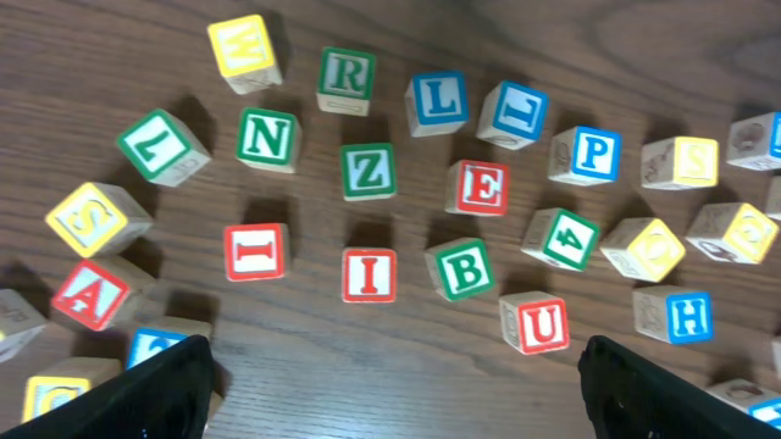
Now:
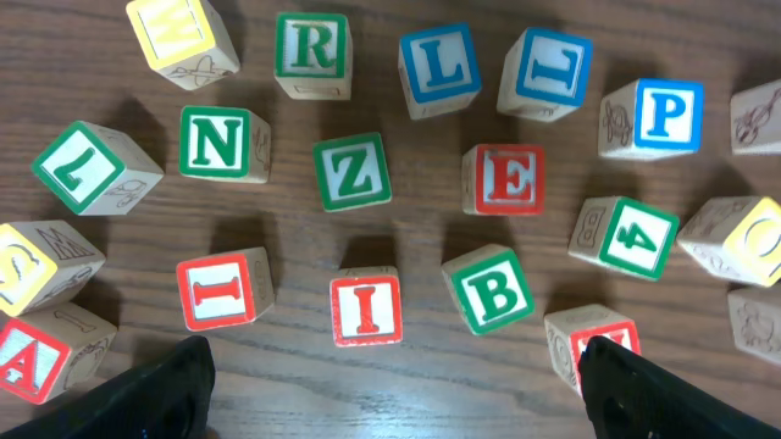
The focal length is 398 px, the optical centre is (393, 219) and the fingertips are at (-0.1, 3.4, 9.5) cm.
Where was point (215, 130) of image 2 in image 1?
[267, 127]
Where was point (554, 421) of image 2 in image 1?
[501, 380]
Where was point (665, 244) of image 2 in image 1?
[589, 245]
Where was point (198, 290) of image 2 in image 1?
[239, 249]
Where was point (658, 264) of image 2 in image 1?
[583, 259]
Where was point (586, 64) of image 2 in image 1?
[543, 110]
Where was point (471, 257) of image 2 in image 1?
[449, 244]
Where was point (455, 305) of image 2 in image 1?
[433, 281]
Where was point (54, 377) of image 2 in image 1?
[113, 309]
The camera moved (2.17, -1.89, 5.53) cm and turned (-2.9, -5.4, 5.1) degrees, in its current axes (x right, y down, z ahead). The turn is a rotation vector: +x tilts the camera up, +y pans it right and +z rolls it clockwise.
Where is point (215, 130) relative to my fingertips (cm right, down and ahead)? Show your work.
Match in image 1: (267, 127)
Lens distortion: small
Corrected for the turn = (267, 127) rotated by (2.9, 5.4, -5.1) degrees = (298, 118)
Shift in x = 298 − 215 = 83 px
Pixels from centre = 298 − 393 = -95 px
Depth = (focal length × move right − pixels from centre × move ahead) / shift = (398 × 2.17 − (-95) × 5.53) / 83 = (863.66 − (-525.35)) / 83 = 1389.01 / 83 = 16.7 cm
Right of the camera = (x − centre x) × depth / focal length = (215 − 393) × 16.7 / 398 = -7.5 cm
Down from the camera = (y − centre y) × depth / focal length = (130 − 219) × 16.7 / 398 = -3.7 cm
Offset = (right, down, depth) − fingertips = (-7.5, -3.7, 16.7) − (-0.1, 3.4, 9.5) = (-7.4, -7.1, 7.2) cm
Between the fingers? no
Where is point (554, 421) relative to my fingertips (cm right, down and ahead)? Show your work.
Match in image 1: (501, 380)
Lens distortion: small
Corrected for the turn = (501, 380) rotated by (2.9, 5.4, -5.1) degrees = (553, 350)
Shift in y = 350 − 421 = -71 px
Pixels from centre = 350 − 219 = 131 px
Depth = (focal length × move down − pixels from centre × move ahead) / shift = (398 × (-1.89) − 131 × 5.53) / (-71) = (-752.22 − 724.43) / (-71) = -1476.65 / (-71) = 20.8 cm
Right of the camera ≈ 8.5 cm
Down from the camera ≈ 10.7 cm
Offset = (right, down, depth) − fingertips = (8.5, 10.7, 20.8) − (-0.1, 3.4, 9.5) = (8.6, 7.3, 11.3) cm
Between the fingers? no
